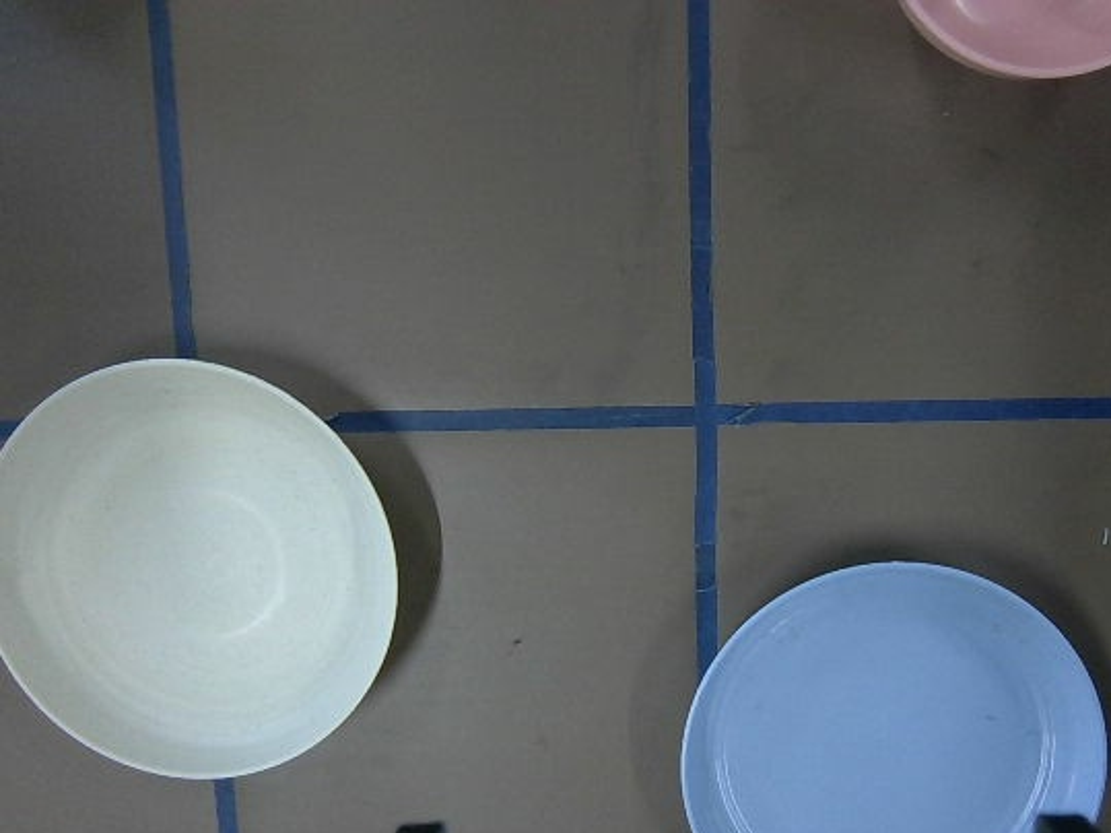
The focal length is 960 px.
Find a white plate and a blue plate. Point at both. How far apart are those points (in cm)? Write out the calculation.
White plate: at (188, 568), depth: about 46.9 cm
Blue plate: at (897, 757), depth: about 47.5 cm
Gap in the image plane: about 36.1 cm
Depth gap = 47.5 - 46.9 = 0.6 cm
Total distance = sqrt(gap in the image plane^2 + depth gap^2) = sqrt(36.1^2 + 0.6^2) = 36.1 cm
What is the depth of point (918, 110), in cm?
43.3
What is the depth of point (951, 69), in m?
0.430
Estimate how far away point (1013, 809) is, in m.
0.477
